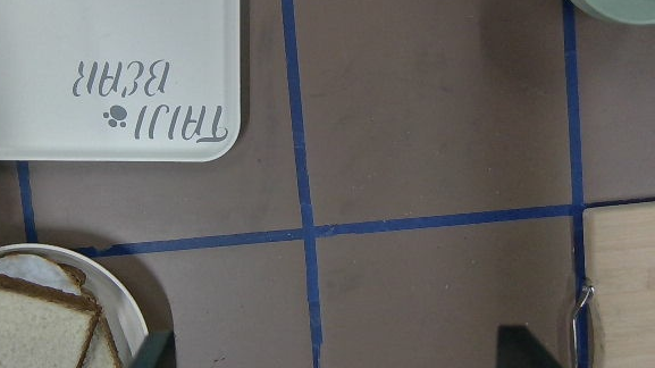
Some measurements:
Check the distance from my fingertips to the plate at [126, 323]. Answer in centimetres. 36.8
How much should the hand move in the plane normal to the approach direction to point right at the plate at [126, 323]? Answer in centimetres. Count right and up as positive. [-16.4, -13.2]
